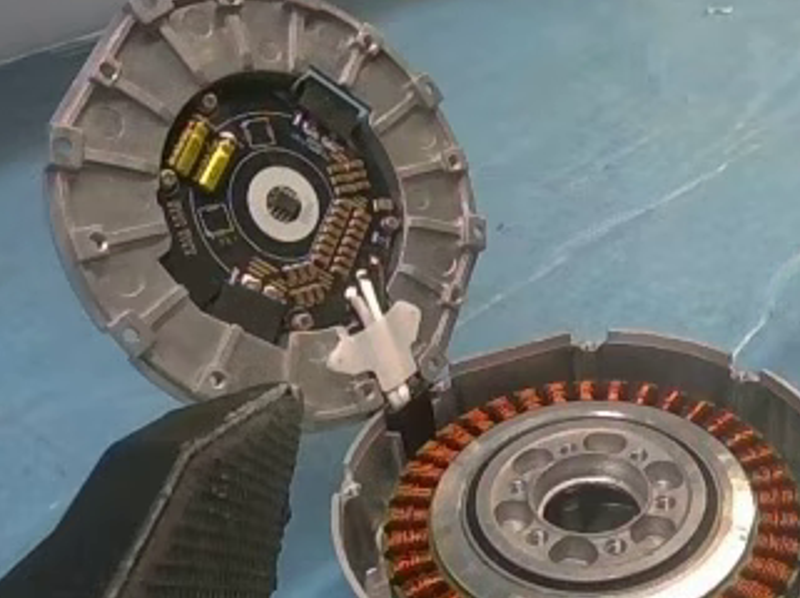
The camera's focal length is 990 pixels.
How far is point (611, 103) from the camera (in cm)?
42.2
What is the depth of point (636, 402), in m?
0.200
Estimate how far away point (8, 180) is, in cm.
37.7
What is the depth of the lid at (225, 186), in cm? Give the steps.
Actual span ≈ 8.7 cm
Edge pixels: (50, 150), (484, 241)
Apparent span = √((484 - 50)² + (241 - 150)²) = 443 px
Distance = focal length · actual span / apparent span = 990 · 8.7 / 443 = 19.4 cm
